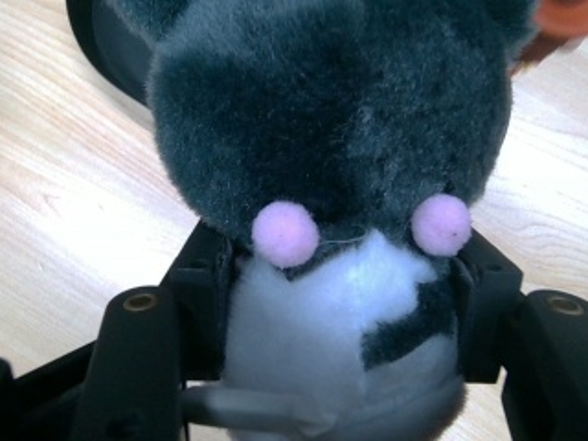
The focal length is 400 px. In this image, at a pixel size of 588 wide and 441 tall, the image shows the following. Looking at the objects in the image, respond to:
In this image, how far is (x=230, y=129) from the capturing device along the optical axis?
6.5 cm

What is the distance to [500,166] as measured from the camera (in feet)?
0.860

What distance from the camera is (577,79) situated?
25.9cm

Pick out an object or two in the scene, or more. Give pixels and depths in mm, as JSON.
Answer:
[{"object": "plush toy", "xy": [329, 138], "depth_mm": 65}]

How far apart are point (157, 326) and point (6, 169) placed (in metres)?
0.299

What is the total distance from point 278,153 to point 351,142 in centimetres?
1.2

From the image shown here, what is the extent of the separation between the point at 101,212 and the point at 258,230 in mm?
253

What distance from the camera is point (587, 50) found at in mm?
258

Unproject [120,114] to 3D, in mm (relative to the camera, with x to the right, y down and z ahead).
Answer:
(-124, -75, 283)

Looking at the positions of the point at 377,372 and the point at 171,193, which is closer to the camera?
the point at 377,372

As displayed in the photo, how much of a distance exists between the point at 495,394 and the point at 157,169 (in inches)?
10.85

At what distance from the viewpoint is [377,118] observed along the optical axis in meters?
0.064

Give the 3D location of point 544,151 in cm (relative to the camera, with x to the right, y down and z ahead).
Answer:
(16.5, -4.5, 26.0)

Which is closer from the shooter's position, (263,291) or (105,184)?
(263,291)

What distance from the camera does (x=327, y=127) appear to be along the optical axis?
64 millimetres

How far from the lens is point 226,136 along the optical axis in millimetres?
66

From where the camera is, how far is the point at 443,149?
6.8cm

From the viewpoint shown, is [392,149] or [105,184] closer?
[392,149]
